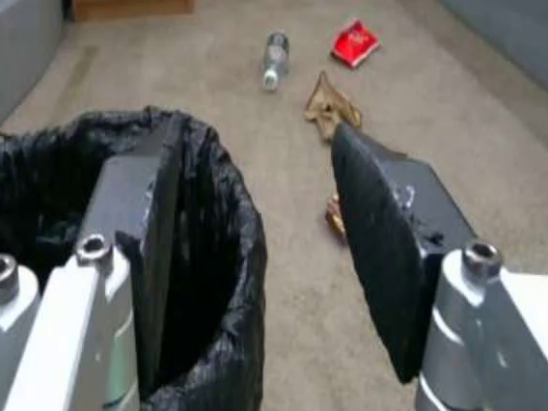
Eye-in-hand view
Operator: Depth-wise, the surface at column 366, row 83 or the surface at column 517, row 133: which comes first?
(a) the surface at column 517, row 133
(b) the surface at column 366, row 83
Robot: (a) the surface at column 517, row 133
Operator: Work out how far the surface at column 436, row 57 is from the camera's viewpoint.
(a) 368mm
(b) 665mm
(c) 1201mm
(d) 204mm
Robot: (c) 1201mm
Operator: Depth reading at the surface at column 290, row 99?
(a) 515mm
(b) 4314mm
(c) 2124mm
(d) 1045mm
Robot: (d) 1045mm
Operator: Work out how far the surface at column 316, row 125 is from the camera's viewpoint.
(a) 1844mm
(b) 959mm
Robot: (b) 959mm
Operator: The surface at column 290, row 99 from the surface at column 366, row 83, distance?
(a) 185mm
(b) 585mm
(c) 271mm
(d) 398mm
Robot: (a) 185mm
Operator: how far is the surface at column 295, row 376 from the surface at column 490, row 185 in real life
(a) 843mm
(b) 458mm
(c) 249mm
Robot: (b) 458mm
